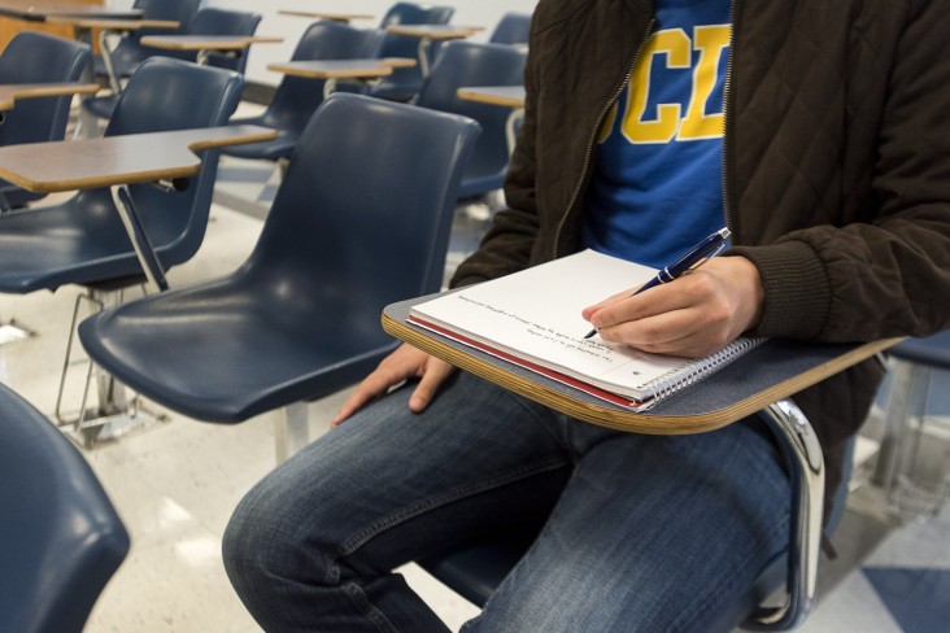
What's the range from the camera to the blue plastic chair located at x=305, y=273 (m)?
The camera is 1.92 m from the blue plastic chair located at x=305, y=273.
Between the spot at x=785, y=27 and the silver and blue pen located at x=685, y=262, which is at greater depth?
That would be the spot at x=785, y=27.
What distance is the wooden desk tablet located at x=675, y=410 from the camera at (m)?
Its depth is about 1.02 m.
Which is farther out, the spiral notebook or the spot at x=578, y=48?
The spot at x=578, y=48 is the farther one.
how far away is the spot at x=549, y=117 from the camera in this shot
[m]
It's 1.46 m away.
